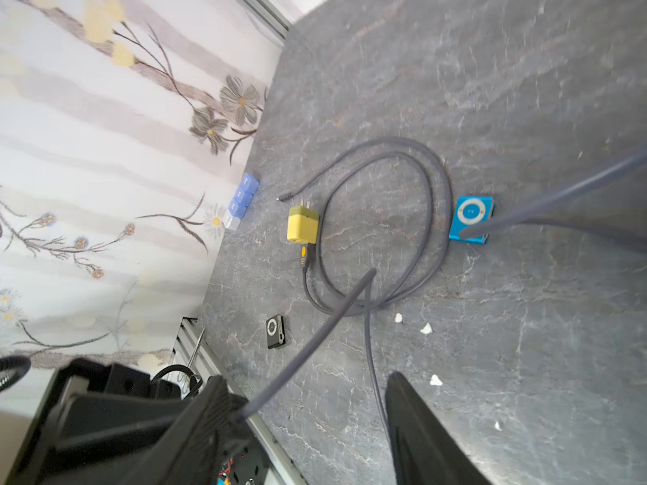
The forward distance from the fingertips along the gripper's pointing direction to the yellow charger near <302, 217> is 30.1cm.
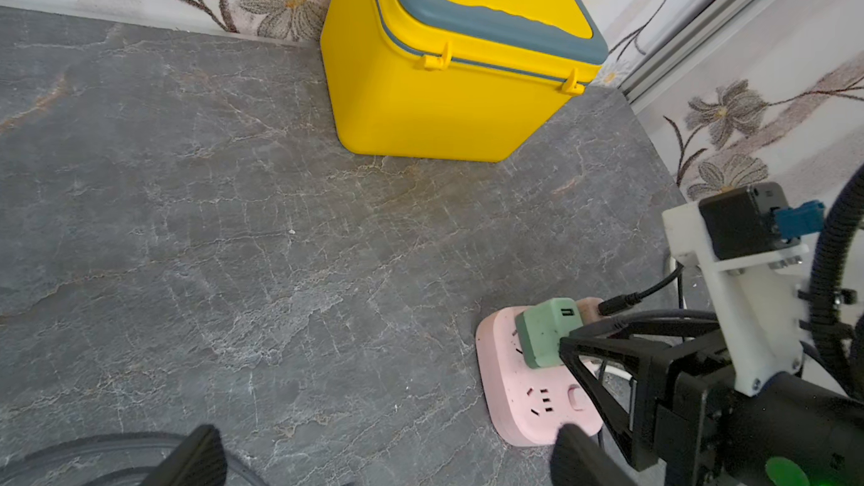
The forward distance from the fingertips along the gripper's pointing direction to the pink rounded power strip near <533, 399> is 16.3cm.
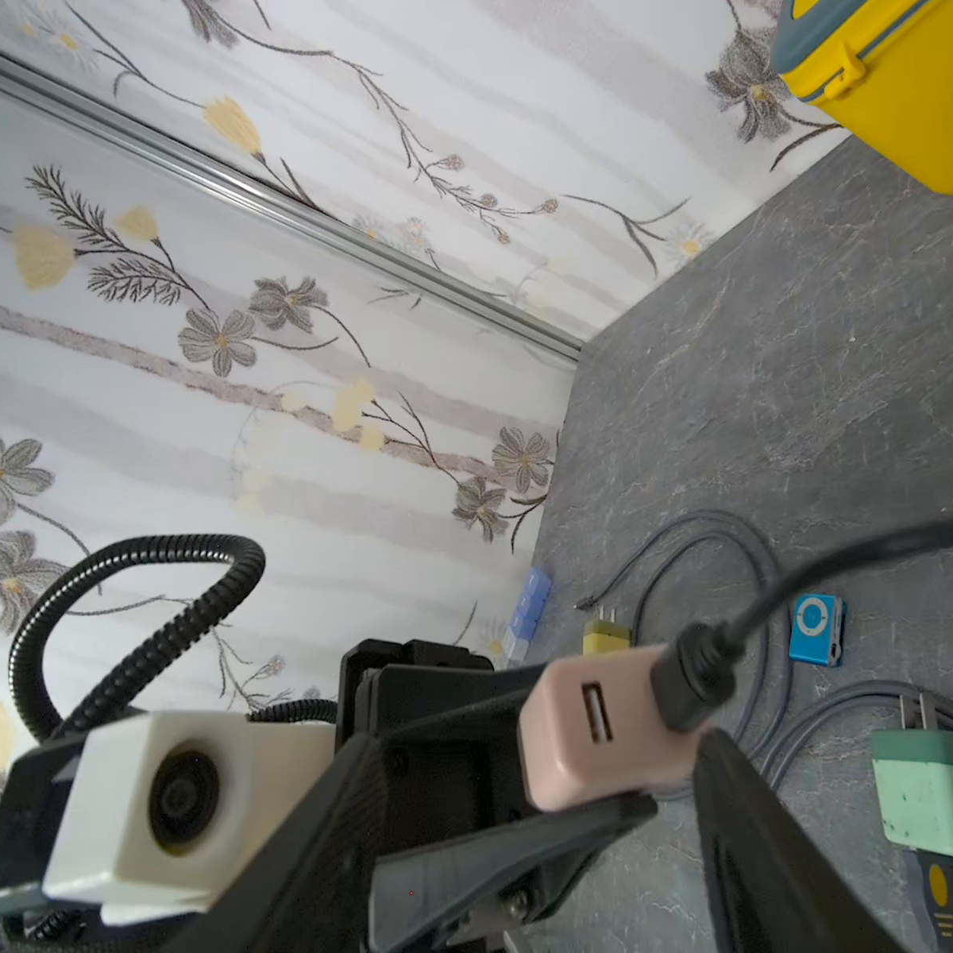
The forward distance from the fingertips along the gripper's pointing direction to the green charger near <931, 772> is 9.3cm.
